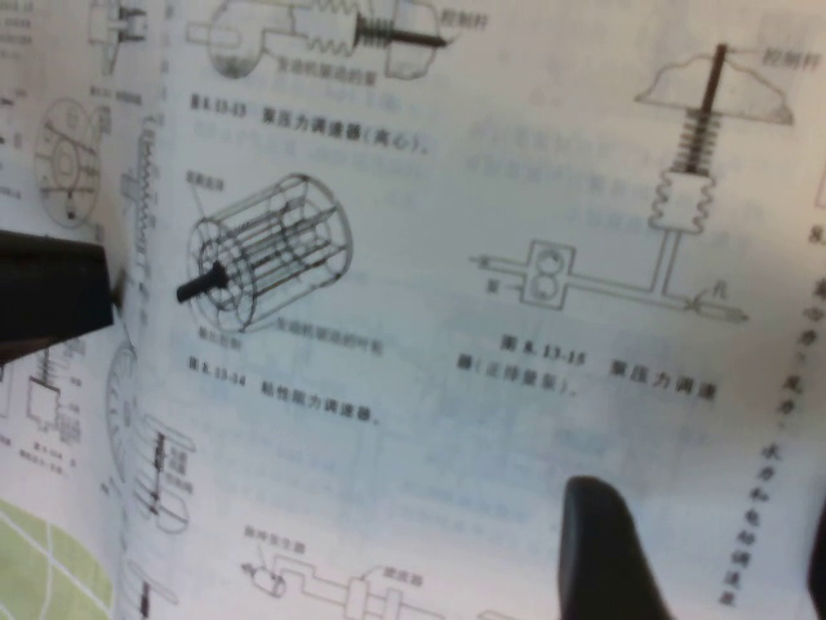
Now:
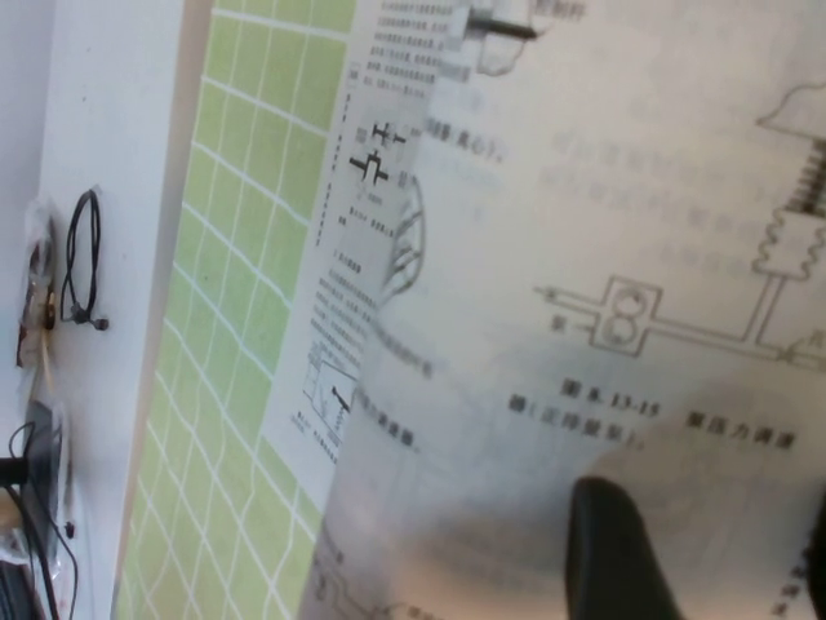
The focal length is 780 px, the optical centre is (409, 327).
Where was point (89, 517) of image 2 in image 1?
out of view
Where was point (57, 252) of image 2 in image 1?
out of view
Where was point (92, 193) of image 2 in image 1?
out of view
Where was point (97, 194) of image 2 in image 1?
out of view
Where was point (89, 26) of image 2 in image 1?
out of view
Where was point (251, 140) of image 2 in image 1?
out of view
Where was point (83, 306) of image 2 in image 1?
out of view
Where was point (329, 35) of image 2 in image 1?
out of view
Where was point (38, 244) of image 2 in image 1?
out of view
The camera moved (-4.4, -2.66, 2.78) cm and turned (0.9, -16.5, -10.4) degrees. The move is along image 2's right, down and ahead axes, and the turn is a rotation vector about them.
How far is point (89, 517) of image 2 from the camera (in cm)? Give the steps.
Match in image 1: out of view, so can't triangulate
Estimated depth ≈ 65.1 cm
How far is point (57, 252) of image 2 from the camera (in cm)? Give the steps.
Match in image 1: out of view, so can't triangulate
Estimated depth ≈ 80.0 cm
